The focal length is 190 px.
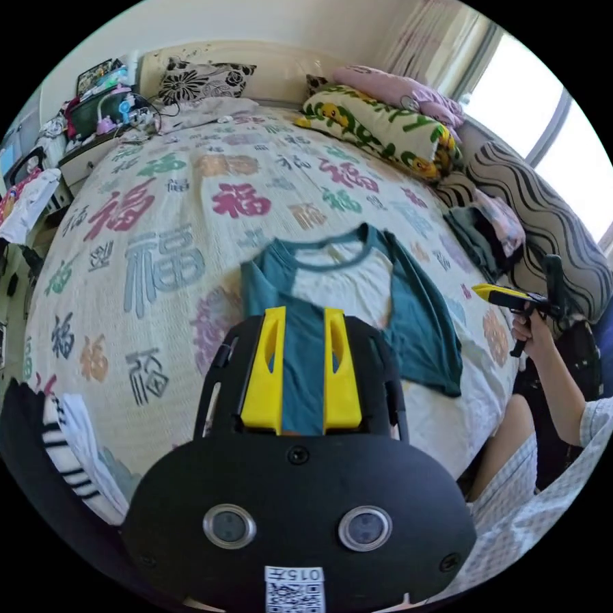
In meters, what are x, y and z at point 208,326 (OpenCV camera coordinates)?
(-0.134, 0.027, 0.243)

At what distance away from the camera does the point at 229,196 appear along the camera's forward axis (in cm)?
36.4

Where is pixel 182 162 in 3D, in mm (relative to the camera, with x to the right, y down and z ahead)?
(-381, -437, 412)

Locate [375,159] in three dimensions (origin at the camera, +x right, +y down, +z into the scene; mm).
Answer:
(360, -760, 785)

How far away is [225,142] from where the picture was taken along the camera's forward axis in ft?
1.711

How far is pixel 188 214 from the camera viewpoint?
0.319 metres

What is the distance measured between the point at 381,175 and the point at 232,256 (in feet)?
2.403

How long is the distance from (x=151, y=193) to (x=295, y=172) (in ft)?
1.294

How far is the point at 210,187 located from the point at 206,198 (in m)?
0.048

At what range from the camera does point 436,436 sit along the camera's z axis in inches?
9.43

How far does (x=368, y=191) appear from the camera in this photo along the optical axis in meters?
0.529

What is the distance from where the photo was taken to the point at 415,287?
354mm

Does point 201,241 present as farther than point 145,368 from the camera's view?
Yes

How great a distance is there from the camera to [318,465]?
43 mm

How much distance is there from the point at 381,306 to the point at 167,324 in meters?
0.340

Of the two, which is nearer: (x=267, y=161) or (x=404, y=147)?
(x=267, y=161)

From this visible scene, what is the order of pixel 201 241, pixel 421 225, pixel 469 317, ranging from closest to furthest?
pixel 201 241 → pixel 469 317 → pixel 421 225

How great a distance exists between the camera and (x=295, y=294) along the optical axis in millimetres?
293

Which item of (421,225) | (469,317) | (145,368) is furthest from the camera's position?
(421,225)

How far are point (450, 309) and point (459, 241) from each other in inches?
17.59

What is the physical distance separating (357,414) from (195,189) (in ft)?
1.682

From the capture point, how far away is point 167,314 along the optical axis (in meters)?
0.233

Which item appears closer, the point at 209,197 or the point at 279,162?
the point at 209,197
